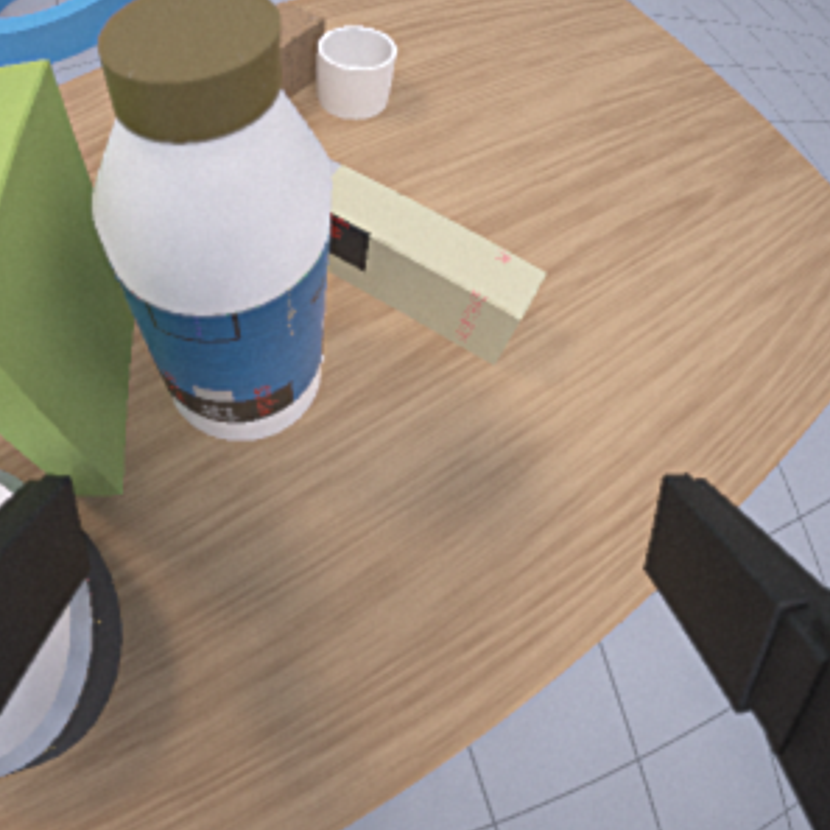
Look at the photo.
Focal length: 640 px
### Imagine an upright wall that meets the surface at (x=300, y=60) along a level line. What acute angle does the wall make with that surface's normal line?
Approx. 90°.

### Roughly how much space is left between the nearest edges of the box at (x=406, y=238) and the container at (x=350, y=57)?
Approx. 5.4cm.

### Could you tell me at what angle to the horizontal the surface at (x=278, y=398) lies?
Approx. 90°.

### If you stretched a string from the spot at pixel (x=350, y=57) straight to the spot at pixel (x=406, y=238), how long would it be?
Approx. 11.9cm.

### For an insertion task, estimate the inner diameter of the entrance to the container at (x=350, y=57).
Approx. 2.9cm.

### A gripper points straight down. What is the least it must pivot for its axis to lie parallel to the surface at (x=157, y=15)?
Approx. 90°.

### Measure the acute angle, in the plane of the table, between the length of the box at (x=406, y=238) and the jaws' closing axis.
Approx. 31°.

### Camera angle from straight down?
Approx. 24°.

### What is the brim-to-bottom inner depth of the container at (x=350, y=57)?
Approx. 2.0cm.

